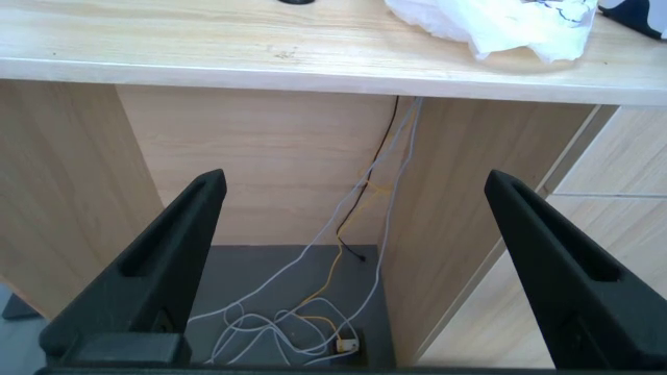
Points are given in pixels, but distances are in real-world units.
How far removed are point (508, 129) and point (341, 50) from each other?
304 millimetres

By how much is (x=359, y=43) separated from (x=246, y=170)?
69.6 centimetres

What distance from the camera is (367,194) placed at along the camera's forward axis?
1069 mm

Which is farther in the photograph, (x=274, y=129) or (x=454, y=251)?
(x=274, y=129)

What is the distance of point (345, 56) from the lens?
0.329m

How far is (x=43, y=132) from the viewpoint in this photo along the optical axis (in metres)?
0.572

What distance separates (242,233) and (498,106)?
0.928m

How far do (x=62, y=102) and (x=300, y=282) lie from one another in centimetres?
80.7

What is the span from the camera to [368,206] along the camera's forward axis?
3.659ft

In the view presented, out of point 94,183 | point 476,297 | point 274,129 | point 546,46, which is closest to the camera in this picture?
point 546,46

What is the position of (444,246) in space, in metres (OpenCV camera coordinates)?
(0.240, 0.103, 0.711)

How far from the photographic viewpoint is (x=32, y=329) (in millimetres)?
1013

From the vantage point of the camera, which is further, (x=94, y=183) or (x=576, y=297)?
(x=94, y=183)

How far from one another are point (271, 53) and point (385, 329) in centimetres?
97.4

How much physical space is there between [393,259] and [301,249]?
34.1 cm

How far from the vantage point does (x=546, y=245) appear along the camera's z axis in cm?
9.6

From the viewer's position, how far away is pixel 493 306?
65.4 centimetres

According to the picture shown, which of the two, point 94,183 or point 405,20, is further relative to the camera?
point 94,183

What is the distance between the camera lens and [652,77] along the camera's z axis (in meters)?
0.343

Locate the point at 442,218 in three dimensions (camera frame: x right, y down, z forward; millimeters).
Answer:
(239, 45, 722)

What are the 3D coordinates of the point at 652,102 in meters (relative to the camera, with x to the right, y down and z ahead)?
(0.331, -0.097, 0.344)

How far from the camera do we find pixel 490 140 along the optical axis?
54.4 cm

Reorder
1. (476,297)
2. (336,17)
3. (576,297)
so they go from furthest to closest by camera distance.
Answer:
1. (476,297)
2. (336,17)
3. (576,297)
